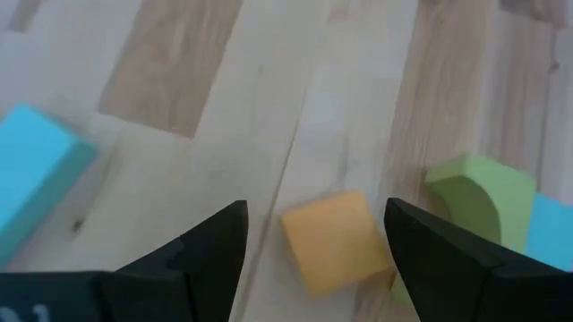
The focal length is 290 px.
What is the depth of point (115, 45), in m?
0.137
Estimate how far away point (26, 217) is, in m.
0.112
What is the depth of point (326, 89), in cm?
14.1
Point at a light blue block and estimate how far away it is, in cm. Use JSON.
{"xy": [551, 227], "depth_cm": 12.0}
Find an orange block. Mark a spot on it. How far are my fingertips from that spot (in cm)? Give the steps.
Where the fingertips would meet: at (317, 212), depth: about 10.9 cm
Orange block: at (336, 241), depth: about 11.9 cm
Forward = object depth - fingertip depth = 11.9 - 10.9 = 1.0 cm
Right of the fingertips: about 0.8 cm
Down from the fingertips: about 1.4 cm
Straight-line distance = sqrt(forward^2 + right^2 + down^2) = sqrt(1.0^2 + 0.8^2 + 1.4^2) = 1.9 cm
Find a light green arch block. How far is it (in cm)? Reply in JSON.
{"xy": [480, 201], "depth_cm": 11.1}
